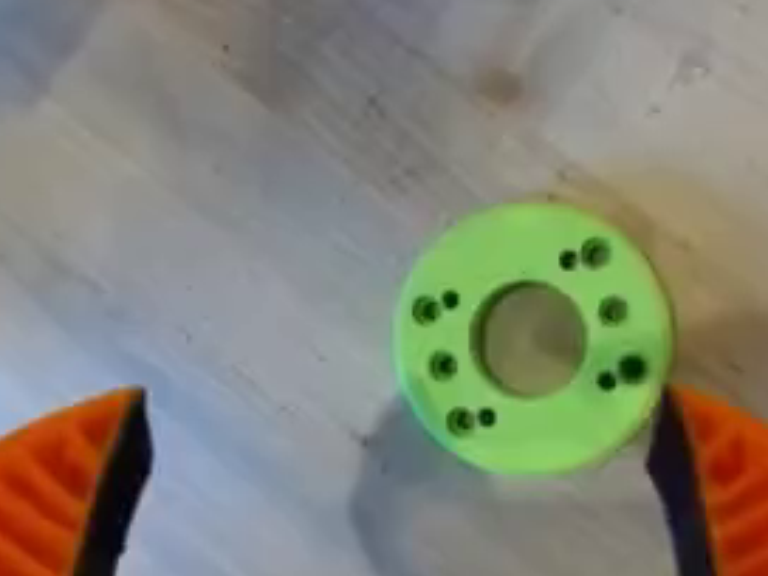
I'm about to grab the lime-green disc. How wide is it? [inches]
3.4in

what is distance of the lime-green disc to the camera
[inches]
13.5in

